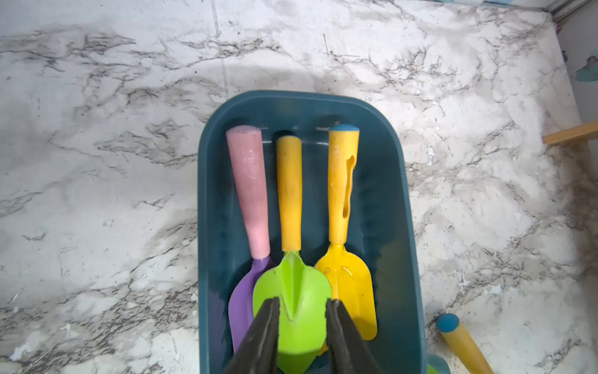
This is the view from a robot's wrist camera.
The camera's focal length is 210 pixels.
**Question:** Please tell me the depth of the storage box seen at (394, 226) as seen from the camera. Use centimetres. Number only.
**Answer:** 18.8

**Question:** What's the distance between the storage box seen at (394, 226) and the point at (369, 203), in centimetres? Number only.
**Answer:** 3.8

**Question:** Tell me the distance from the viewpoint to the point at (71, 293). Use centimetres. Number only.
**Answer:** 16.6

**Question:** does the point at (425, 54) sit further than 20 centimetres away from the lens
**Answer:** yes

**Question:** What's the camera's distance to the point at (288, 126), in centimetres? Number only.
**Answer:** 19.8

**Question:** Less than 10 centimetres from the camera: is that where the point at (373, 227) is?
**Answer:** no

